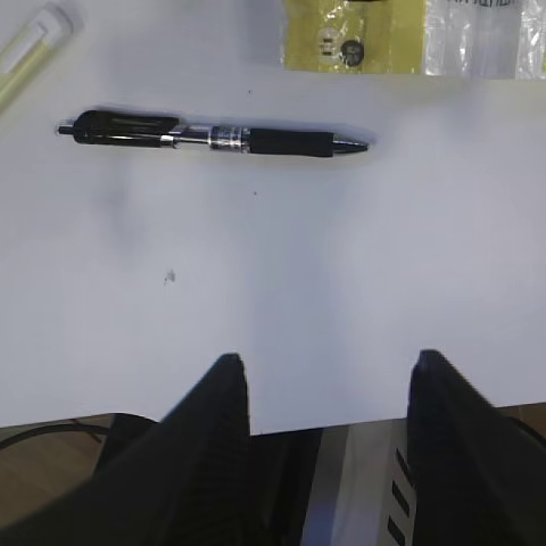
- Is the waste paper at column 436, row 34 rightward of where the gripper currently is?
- yes
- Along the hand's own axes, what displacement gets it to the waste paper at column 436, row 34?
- right 5 centimetres / up 6 centimetres / forward 14 centimetres
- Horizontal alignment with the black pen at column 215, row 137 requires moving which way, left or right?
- left
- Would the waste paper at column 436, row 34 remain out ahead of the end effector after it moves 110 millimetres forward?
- yes
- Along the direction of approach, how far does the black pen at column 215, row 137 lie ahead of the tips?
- 16 centimetres
